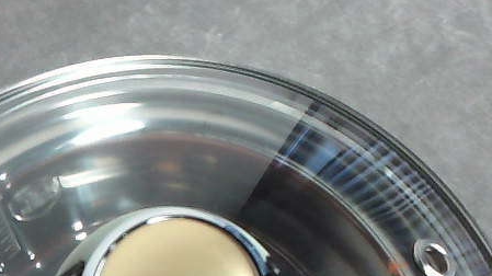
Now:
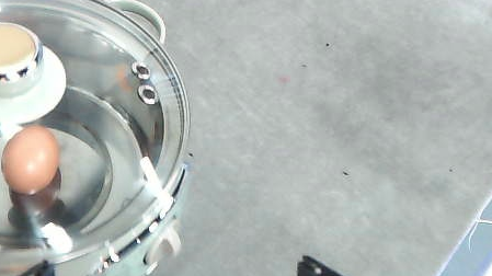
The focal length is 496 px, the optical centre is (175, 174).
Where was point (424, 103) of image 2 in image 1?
out of view
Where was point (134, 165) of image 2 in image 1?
out of view
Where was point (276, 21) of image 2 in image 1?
[479, 95]
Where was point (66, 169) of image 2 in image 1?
out of view
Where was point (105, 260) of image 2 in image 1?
out of view
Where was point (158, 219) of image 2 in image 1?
out of view
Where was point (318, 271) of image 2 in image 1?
on the gripper
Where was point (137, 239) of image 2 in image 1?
out of view
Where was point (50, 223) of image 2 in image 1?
out of view
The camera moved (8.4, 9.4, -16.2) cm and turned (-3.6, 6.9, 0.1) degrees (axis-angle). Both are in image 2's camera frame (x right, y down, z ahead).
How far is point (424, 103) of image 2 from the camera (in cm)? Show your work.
Match in image 1: out of view, so can't triangulate
Depth by eye ≈ 58.4 cm
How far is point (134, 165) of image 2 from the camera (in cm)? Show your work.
Match in image 1: out of view, so can't triangulate
Depth by eye ≈ 44.0 cm
